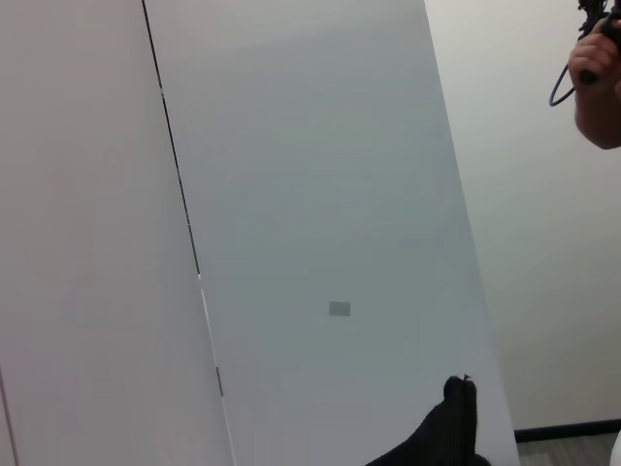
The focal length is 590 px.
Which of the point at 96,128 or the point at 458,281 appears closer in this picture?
the point at 96,128

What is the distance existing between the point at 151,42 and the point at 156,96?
9.2 centimetres

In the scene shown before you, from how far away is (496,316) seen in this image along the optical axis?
7.931ft

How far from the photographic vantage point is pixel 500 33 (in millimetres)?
2339

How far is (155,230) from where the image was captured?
0.818 metres

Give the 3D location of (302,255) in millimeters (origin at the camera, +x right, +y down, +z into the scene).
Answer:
(-3, 30, 883)

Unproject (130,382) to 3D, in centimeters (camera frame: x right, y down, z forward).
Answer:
(-20.0, 16.9, 68.6)

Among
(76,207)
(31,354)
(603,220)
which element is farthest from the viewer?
(603,220)

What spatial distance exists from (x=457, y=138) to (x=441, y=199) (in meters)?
1.646

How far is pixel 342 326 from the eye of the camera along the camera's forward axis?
2.863 feet

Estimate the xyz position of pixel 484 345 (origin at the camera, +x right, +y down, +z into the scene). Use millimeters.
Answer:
(254, 154, 836)

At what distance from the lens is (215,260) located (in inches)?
35.82

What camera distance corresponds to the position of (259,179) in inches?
35.22

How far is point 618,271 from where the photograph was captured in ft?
7.600

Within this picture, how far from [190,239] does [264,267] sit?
0.126m

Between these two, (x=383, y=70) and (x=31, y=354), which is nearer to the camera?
(x=31, y=354)

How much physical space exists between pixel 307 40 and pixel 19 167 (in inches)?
18.20

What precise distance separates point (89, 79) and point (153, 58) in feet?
0.682

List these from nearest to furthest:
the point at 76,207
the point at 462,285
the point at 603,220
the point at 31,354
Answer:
the point at 31,354
the point at 76,207
the point at 462,285
the point at 603,220

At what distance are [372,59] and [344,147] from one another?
0.427ft

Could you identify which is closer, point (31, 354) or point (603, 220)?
point (31, 354)

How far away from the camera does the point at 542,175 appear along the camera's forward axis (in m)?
2.344

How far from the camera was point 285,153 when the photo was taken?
34.87 inches
